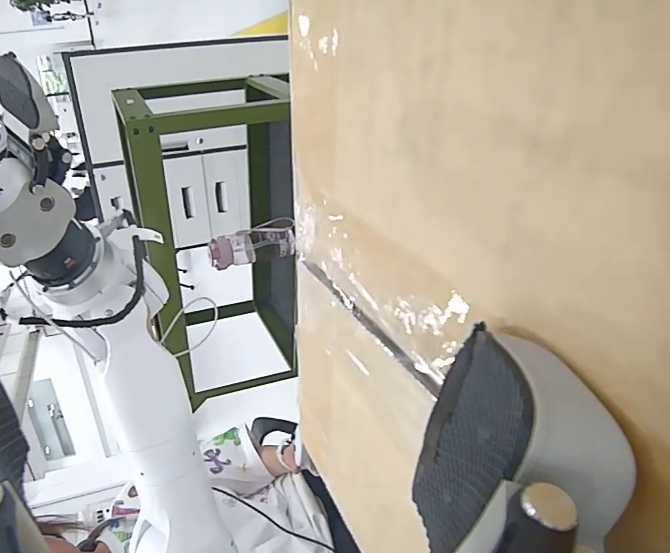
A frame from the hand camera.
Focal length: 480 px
what is distance of the point at (x=177, y=103) to the camera
[1] 107.5 cm
[2] 233.6 cm
=> 1
Depth of the point at (x=54, y=454) minus depth of the point at (x=16, y=200)?
[1] 133.0 cm
[2] 327.9 cm
[3] 208.8 cm
[4] 515.0 cm
=> 4
Camera-wise, the point at (x=38, y=406) or the point at (x=497, y=519), which is closer?
[1] the point at (x=38, y=406)
[2] the point at (x=497, y=519)
=> 2
Would you say the point at (x=550, y=542) is behind the point at (x=59, y=426), depth-wise, from the camera's view?
[1] No
[2] Yes
=> 1
need distance the point at (x=177, y=103) to the point at (x=54, y=454)
[1] 607.0 cm
[2] 364.5 cm
[3] 218.9 cm
=> 1
